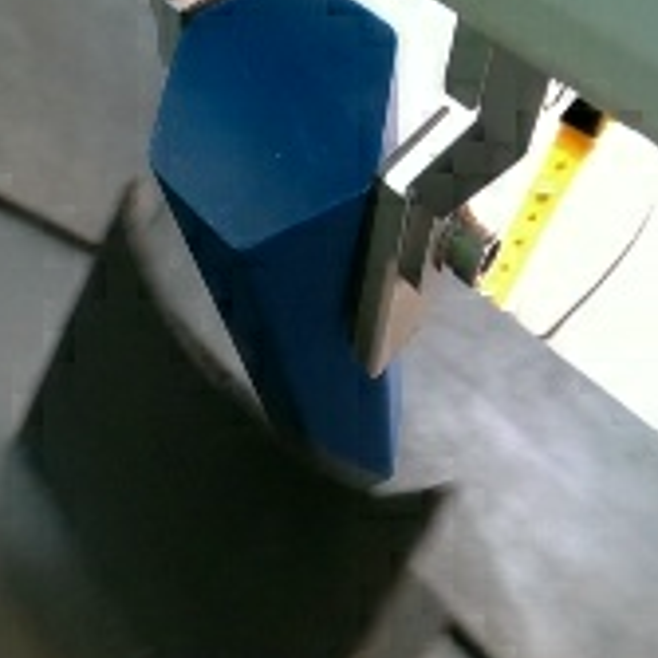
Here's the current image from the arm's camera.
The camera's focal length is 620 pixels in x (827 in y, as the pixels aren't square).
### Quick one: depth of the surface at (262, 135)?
About 12.0 cm.

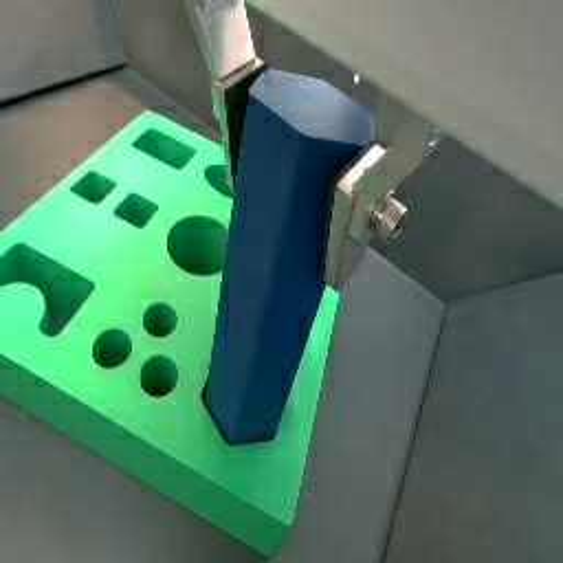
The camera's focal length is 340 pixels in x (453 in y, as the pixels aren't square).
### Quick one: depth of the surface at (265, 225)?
About 13.0 cm.

